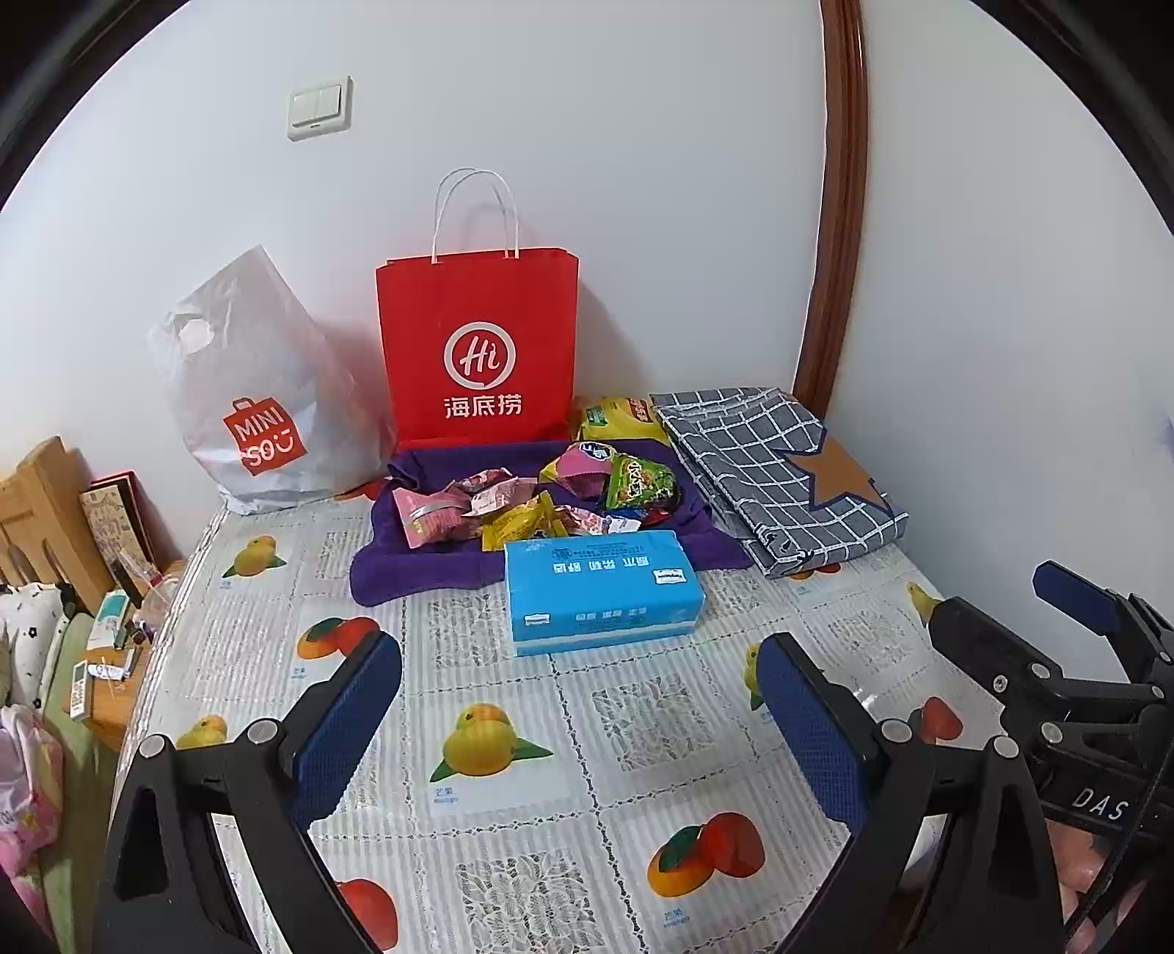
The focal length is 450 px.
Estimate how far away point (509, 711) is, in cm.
31.7
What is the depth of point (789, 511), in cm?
49.8
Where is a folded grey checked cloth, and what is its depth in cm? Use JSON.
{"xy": [778, 470], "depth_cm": 57.6}
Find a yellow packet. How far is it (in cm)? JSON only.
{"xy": [621, 419], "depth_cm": 62.4}
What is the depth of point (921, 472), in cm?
54.8
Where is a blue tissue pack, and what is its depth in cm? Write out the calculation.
Location: (602, 591)
Edge pixels: (507, 600), (699, 580)
Size in the image = √((699 − 507)² + (600 − 580)²) = 193 px
Actual size ≈ 15.5 cm
Depth = focal length × actual size ÷ size in the image = 450 × 15.5 ÷ 193 = 36.1 cm
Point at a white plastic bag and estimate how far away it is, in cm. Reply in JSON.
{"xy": [257, 397], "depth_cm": 39.6}
